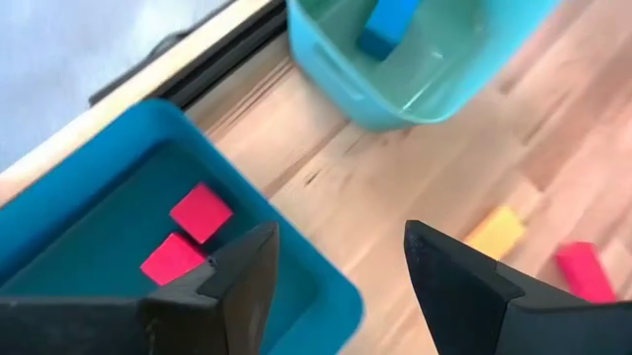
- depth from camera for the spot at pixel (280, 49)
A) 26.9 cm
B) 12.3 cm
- A
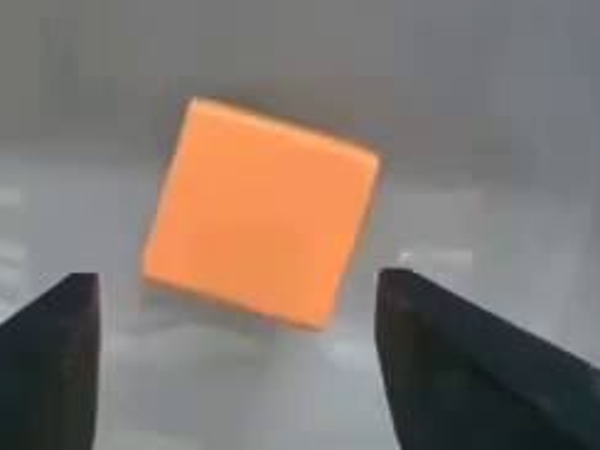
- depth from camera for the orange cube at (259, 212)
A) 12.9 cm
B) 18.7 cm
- A
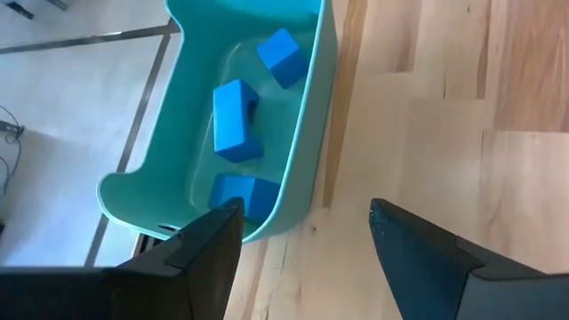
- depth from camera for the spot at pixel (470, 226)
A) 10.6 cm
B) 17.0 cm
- B
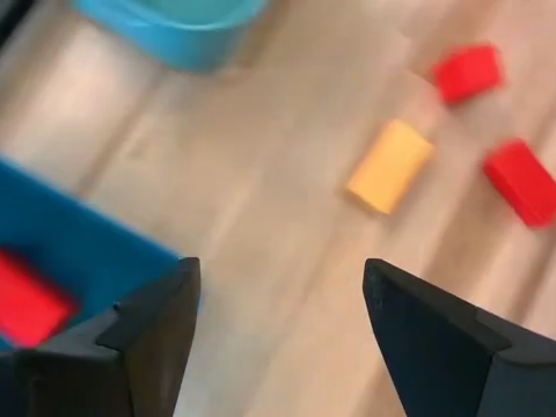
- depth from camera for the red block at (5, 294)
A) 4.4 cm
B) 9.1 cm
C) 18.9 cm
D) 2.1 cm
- C
